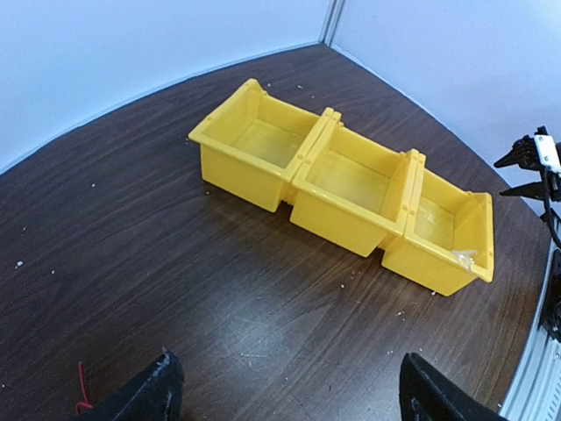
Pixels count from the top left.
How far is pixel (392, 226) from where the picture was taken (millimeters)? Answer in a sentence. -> In camera coordinates, pixel (392, 226) has a depth of 272 mm.
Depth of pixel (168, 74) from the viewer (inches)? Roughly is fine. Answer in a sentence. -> Pixel (168, 74) has a depth from the camera of 18 in.
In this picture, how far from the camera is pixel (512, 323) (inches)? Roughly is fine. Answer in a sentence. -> Relative to the camera, pixel (512, 323) sits at a depth of 13 in.
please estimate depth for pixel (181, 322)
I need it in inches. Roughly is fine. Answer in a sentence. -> In camera coordinates, pixel (181, 322) has a depth of 10 in.
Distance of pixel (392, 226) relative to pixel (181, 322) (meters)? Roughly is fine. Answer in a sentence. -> The Euclidean distance from pixel (181, 322) to pixel (392, 226) measures 0.22 m.
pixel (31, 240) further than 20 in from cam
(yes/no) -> No.
